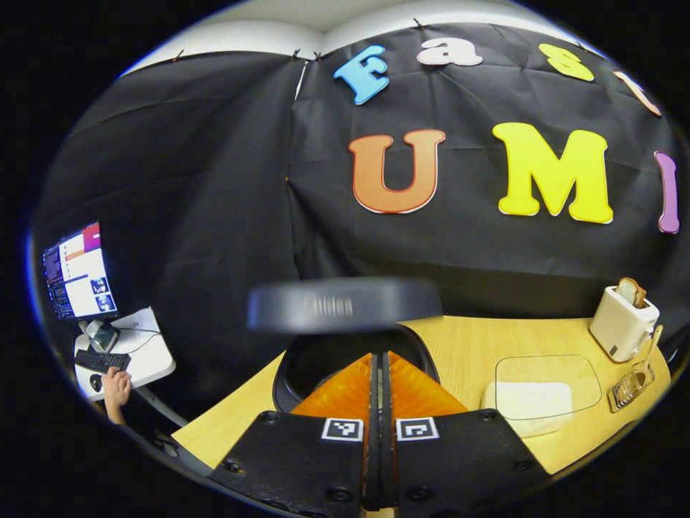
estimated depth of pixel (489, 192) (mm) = 456
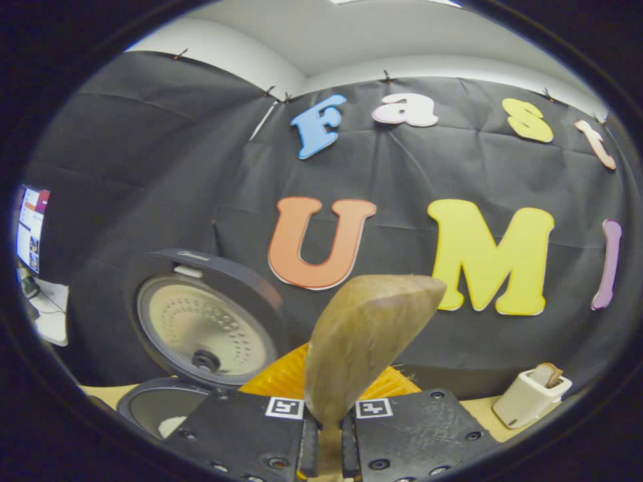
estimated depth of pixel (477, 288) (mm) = 404
